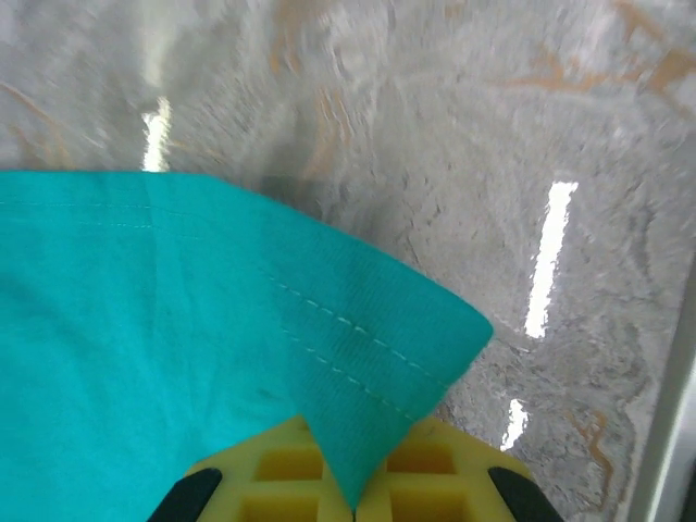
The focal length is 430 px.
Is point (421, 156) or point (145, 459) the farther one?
point (145, 459)

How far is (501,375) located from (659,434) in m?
0.054

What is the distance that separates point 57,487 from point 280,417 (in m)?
0.102

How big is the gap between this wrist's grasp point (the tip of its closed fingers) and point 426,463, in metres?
0.024

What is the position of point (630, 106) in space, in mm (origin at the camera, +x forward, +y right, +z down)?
(121, 81, -45)

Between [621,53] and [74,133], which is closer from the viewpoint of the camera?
[621,53]

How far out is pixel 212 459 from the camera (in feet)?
0.222

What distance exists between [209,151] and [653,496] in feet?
0.614

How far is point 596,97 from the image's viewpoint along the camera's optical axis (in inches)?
4.79

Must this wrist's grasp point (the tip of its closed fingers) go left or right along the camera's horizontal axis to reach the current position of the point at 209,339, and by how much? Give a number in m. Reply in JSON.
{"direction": "left", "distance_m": 0.049}

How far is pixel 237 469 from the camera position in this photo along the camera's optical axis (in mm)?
64

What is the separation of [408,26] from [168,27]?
7.5 centimetres

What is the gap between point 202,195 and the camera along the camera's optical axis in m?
0.138

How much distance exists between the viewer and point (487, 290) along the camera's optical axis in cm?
13.5

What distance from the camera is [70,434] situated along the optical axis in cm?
16.2

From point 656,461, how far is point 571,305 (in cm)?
6.2

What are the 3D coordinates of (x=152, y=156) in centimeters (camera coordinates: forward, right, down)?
(14.0, -6.5, -3.5)

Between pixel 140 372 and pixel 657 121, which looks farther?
pixel 140 372

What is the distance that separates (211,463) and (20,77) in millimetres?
148

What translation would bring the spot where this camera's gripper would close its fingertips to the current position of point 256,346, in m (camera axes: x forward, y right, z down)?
(0.047, -0.032, -0.007)

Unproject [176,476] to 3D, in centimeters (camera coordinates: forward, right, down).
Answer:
(15.9, -6.5, 8.1)

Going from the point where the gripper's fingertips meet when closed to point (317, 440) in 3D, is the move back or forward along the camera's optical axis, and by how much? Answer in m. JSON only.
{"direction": "back", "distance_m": 0.021}

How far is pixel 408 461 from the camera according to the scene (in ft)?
0.238

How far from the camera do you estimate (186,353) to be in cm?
14.8

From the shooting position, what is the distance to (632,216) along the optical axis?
12.6 centimetres
